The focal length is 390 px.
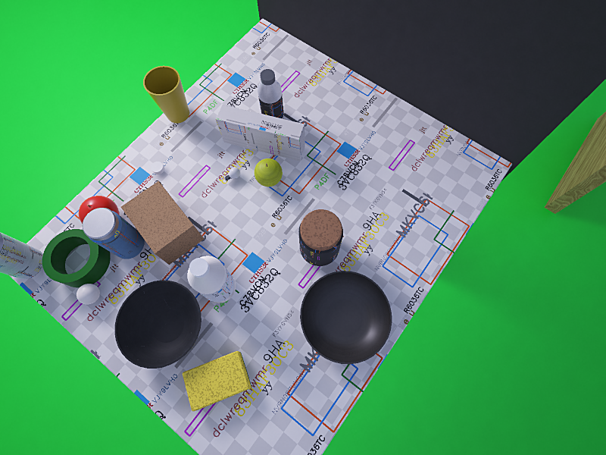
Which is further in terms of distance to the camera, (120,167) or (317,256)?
(120,167)

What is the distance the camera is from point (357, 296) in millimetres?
762

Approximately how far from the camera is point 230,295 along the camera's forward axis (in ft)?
2.487

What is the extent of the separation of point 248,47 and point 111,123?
129.9 cm

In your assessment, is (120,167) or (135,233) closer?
(135,233)

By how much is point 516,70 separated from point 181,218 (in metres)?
0.665

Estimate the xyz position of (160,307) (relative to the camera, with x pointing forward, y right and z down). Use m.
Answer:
(0.760, -0.279, 0.156)

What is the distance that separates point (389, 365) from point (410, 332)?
0.519 feet

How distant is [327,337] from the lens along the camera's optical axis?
2.413 ft

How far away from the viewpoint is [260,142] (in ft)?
2.775

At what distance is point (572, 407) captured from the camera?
150.7 cm

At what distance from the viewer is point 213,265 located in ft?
2.157

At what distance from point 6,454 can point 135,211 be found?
4.596 feet

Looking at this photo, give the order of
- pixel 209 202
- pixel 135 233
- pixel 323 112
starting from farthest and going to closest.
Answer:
1. pixel 323 112
2. pixel 209 202
3. pixel 135 233

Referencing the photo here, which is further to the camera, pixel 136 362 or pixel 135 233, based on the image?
pixel 135 233

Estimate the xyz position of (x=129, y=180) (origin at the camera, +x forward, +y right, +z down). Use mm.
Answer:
(863, -384, -103)

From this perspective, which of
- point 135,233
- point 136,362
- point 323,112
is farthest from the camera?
point 323,112

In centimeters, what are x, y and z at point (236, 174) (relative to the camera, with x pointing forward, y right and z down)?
(84.4, -14.4, -11.4)

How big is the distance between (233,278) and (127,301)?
19.7 centimetres

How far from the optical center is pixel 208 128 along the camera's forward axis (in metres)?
0.908

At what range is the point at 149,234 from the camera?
0.732 metres

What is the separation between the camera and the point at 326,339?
0.732 m

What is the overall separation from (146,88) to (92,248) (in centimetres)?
34.7
